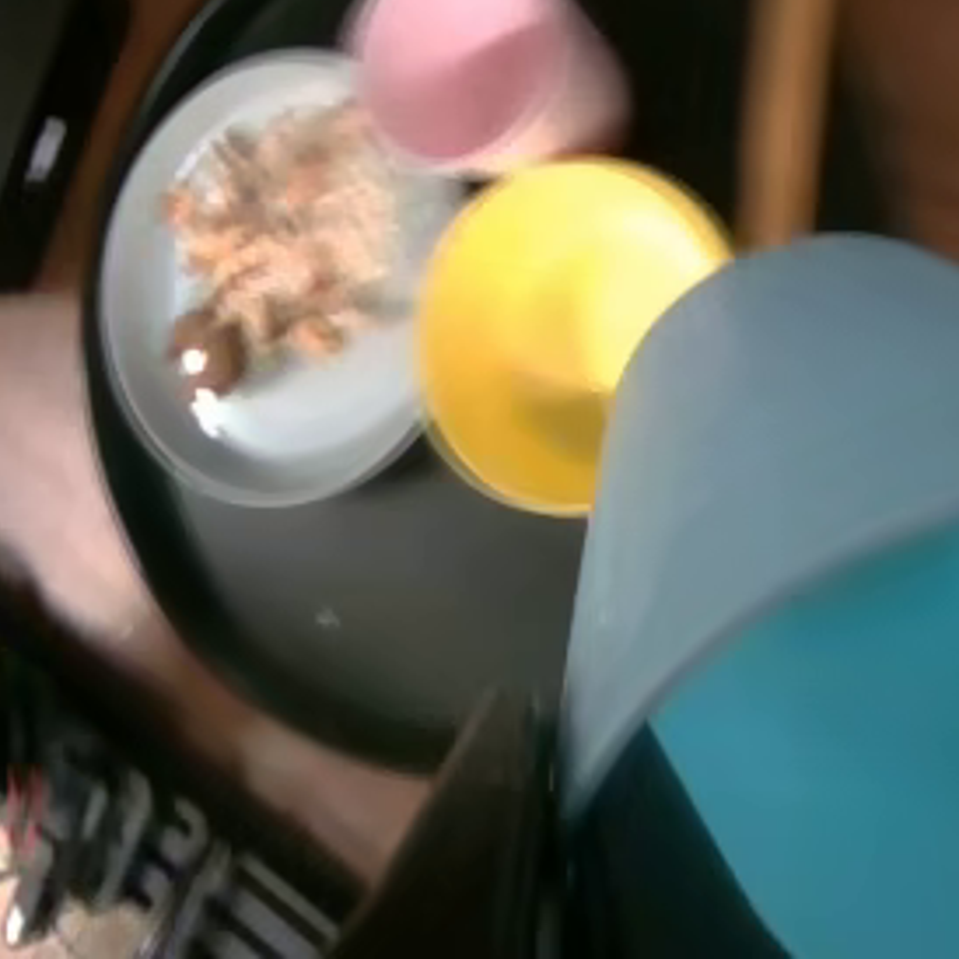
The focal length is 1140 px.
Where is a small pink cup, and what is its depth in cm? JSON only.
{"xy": [477, 47], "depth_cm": 38.1}
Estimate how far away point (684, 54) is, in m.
0.427
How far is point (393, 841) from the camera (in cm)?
45.6
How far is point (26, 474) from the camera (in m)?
0.555
